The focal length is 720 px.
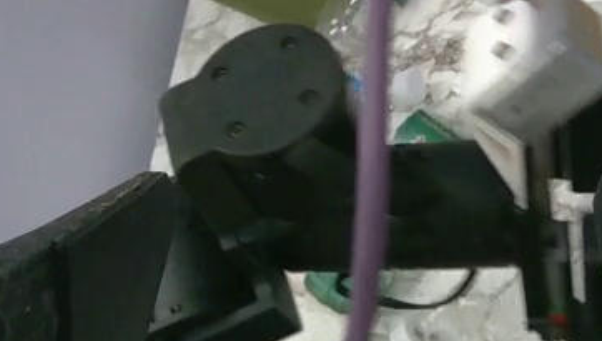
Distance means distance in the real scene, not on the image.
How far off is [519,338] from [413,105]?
0.23 m

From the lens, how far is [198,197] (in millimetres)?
274

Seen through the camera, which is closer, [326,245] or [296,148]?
[296,148]

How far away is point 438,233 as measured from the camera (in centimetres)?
29.7

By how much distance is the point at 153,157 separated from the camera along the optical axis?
0.95m

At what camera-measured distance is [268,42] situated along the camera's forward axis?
271 millimetres

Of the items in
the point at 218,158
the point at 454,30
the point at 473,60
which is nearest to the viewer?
the point at 473,60

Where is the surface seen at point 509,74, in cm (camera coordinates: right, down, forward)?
(6.8, -3.1, 22.7)

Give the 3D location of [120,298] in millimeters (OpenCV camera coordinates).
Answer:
(-30, 21, 131)

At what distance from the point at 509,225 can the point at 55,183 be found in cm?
72.7

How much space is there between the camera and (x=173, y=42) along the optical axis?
1.02 meters

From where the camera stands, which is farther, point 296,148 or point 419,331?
point 419,331

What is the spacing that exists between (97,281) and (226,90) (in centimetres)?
15.1

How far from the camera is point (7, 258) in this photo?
0.351 ft

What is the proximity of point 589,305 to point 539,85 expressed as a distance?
87mm

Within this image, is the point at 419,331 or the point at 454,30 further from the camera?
the point at 454,30

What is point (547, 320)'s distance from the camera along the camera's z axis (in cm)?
28.5

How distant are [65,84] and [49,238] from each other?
851 millimetres

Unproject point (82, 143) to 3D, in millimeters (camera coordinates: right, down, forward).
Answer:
(-262, -36, 933)

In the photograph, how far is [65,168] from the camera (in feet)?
3.02

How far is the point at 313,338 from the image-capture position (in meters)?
0.68

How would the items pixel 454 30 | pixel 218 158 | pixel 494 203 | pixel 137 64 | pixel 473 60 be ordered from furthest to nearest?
1. pixel 137 64
2. pixel 454 30
3. pixel 494 203
4. pixel 218 158
5. pixel 473 60

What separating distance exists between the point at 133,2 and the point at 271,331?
756 millimetres
